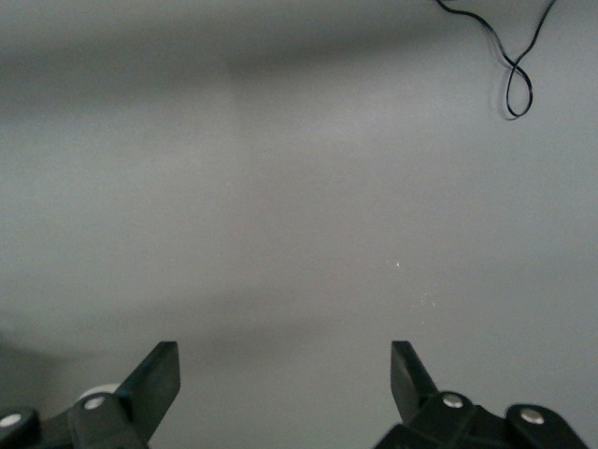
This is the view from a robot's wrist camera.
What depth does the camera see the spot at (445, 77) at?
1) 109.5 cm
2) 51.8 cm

2)

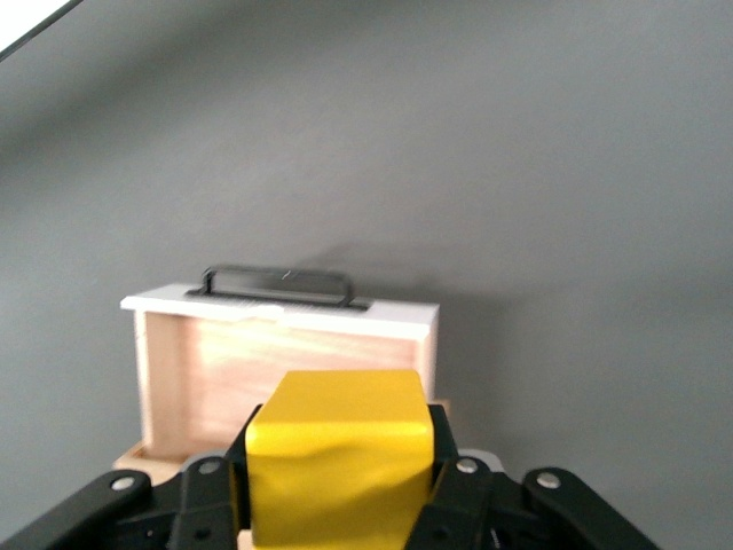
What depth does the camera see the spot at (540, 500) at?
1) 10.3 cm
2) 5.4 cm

1)

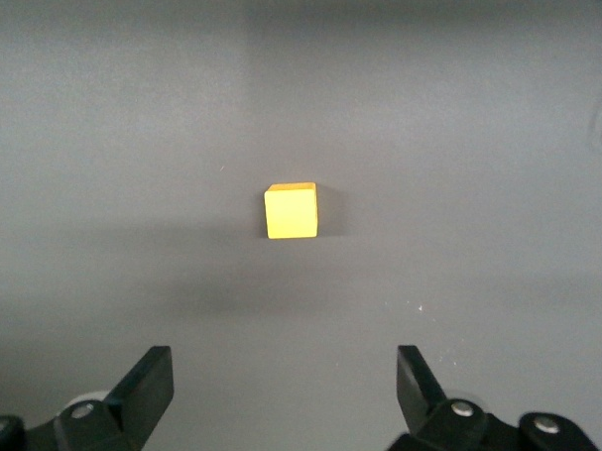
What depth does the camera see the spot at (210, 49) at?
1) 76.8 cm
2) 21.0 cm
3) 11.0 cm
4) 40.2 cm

4)

